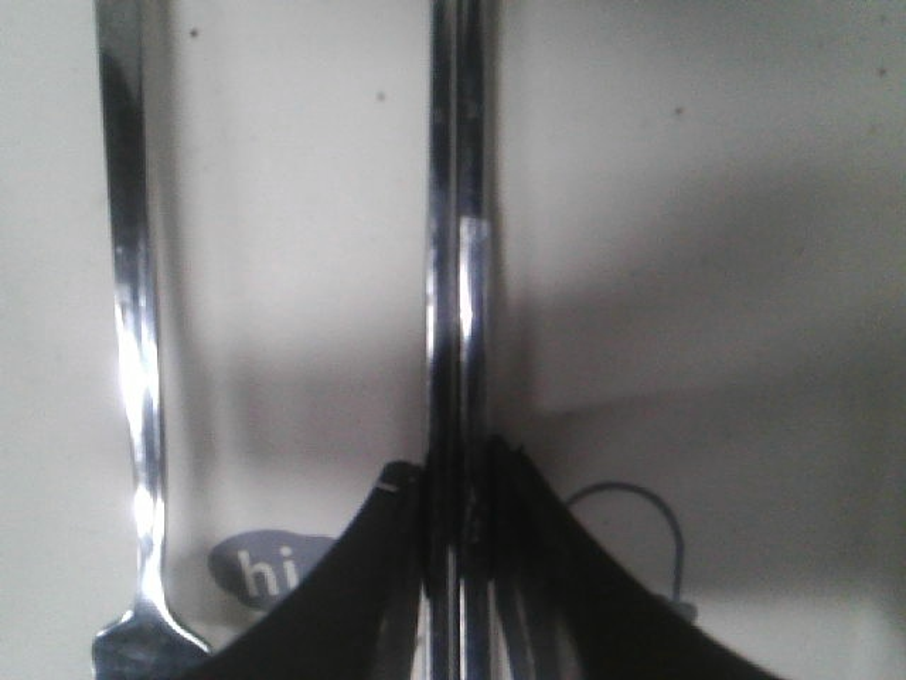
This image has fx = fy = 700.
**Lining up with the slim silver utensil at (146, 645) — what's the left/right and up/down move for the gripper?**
5.6 cm to the left and 2.6 cm down

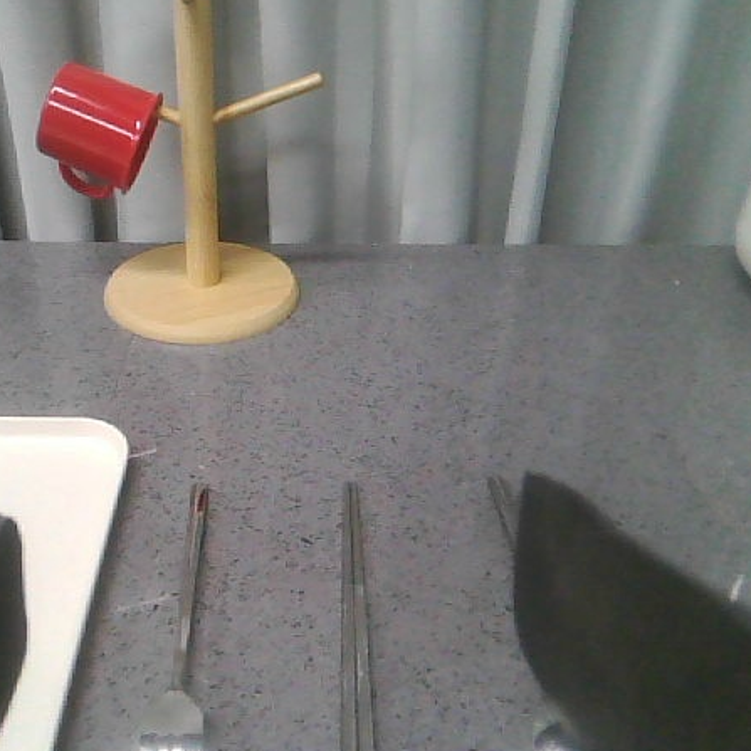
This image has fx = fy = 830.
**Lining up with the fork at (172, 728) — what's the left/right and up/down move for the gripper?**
3.9 cm to the left and 19.1 cm down

